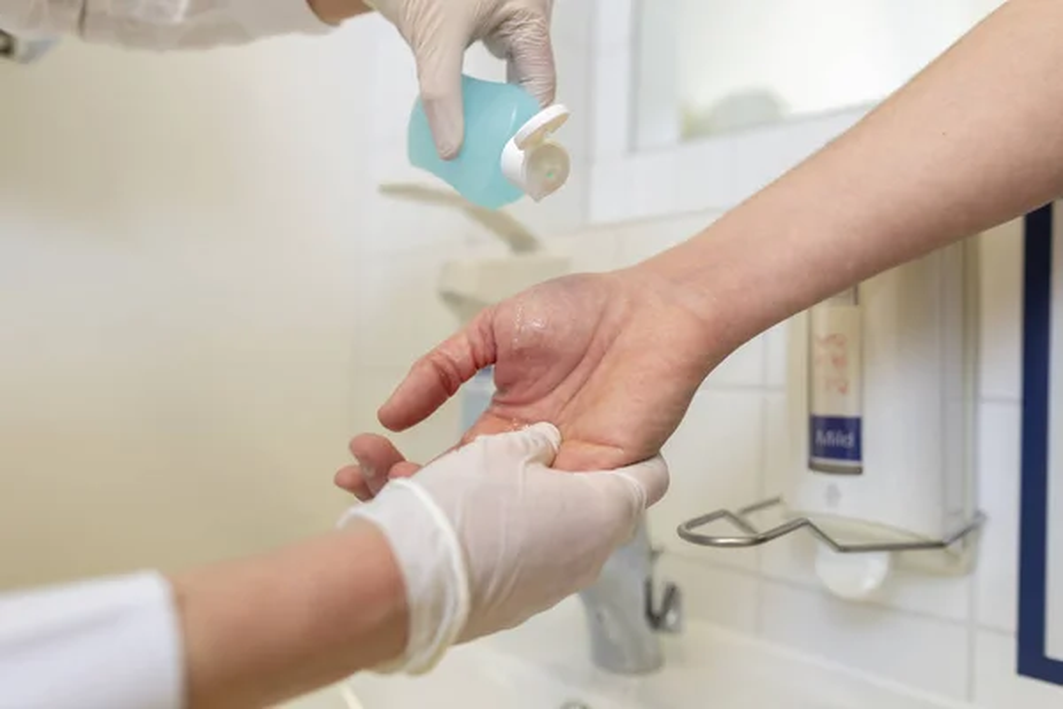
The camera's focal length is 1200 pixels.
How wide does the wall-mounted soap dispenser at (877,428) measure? Approximately 11.3 cm
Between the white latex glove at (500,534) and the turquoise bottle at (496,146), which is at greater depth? The turquoise bottle
